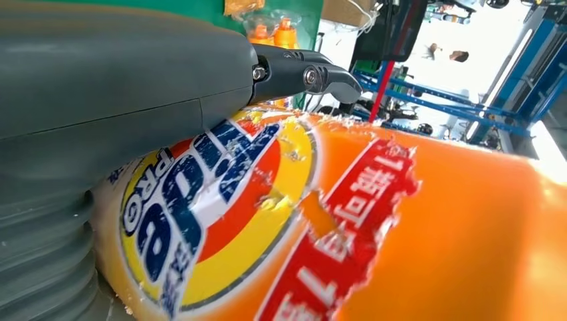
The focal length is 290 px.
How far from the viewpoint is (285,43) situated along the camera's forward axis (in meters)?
0.53
